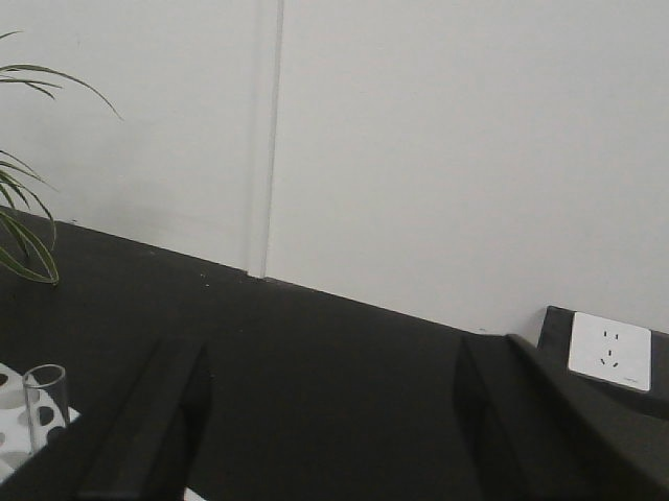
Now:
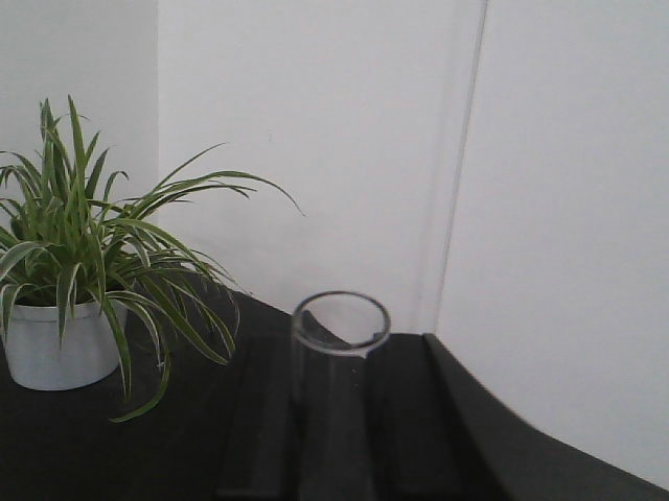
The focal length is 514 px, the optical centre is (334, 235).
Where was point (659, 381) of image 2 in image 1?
[453, 237]
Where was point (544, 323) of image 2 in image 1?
[361, 202]
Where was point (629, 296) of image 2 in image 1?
[427, 167]
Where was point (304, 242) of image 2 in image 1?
[127, 156]
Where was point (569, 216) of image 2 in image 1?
[375, 99]
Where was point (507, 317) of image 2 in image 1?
[330, 203]
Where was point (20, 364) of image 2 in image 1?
out of view
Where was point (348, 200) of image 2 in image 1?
[170, 105]
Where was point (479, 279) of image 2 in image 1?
[303, 170]
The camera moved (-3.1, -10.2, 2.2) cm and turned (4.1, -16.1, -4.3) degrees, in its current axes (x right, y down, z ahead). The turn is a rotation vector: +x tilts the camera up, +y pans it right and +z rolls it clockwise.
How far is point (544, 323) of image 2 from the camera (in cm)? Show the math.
In image 1: (361, 202)
Lens distortion: small
Without the rotation = (361, 202) rotated by (-4.1, 16.1, 4.3) degrees = (513, 246)
Parallax in y = 246 − 323 = -77 px
Pixels from centre = 246 − 235 = 11 px
Depth = (focal length × move down − pixels from centre × move ahead) ÷ parallax = (514 × (-10.2) − 11 × 2.2) ÷ (-77) = (-5242.8 − 24.2) ÷ (-77) = -5267 ÷ (-77) = 68.4 cm
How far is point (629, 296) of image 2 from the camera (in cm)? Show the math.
In image 1: (427, 167)
Lens distortion: small
Without the rotation = (427, 167) rotated by (-4.1, 16.1, 4.3) degrees = (591, 213)
Parallax in y = 213 − 296 = -83 px
Pixels from centre = 213 − 235 = -22 px
Depth = (focal length × move down − pixels from centre × move ahead) ÷ parallax = (514 × (-10.2) − (-22) × 2.2) ÷ (-83) = (-5242.8 − (-48.4)) ÷ (-83) = -5194.4 ÷ (-83) = 62.6 cm
